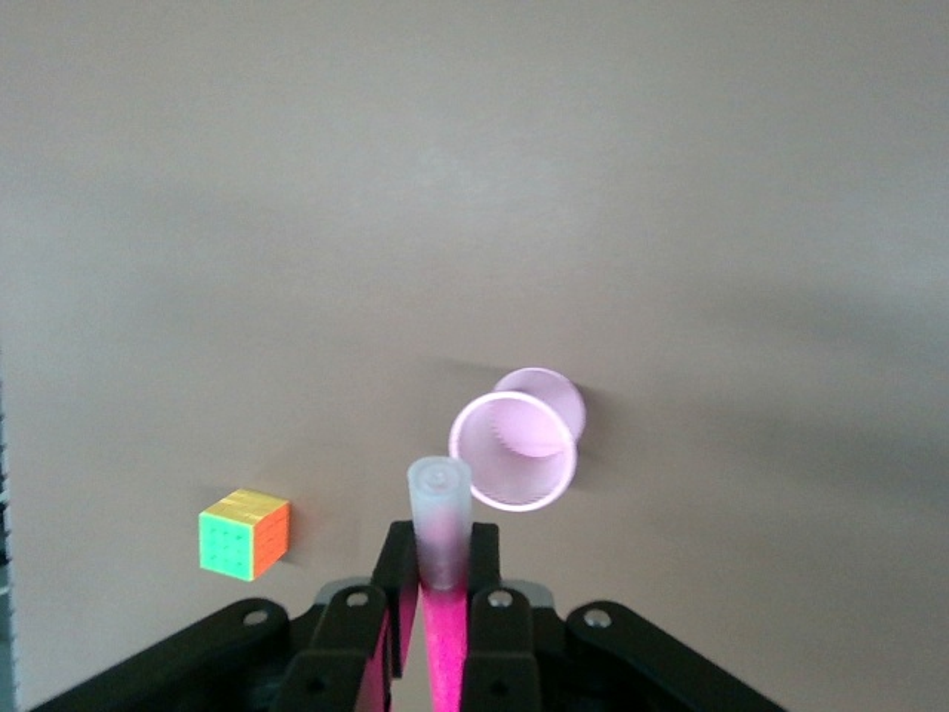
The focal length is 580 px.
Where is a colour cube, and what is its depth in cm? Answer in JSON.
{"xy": [243, 534], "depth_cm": 53.5}
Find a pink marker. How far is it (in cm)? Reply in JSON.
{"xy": [442, 524], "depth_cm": 14.3}
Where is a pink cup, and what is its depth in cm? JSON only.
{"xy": [515, 444], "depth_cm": 50.1}
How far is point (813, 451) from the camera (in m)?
0.441
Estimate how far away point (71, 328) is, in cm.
61.9
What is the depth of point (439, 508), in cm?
14.1
